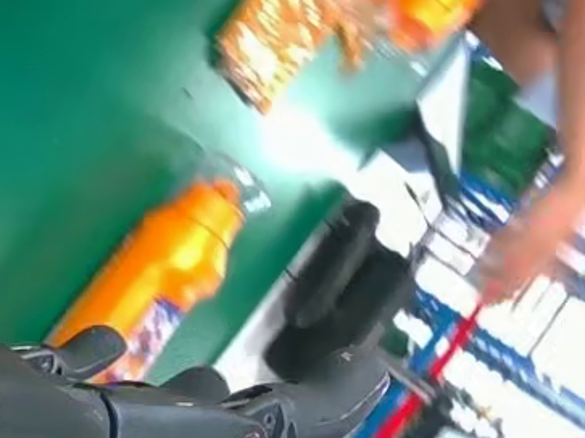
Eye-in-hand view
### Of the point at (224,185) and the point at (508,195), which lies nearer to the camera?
the point at (224,185)

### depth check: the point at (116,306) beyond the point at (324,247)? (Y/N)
N

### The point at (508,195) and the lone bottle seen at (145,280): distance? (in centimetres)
229.3cm

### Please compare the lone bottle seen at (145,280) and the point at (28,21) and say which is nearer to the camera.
the point at (28,21)

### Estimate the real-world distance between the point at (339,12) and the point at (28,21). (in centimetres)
31.6cm

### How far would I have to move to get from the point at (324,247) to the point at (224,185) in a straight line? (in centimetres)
40.2cm

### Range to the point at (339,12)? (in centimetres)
59.0cm

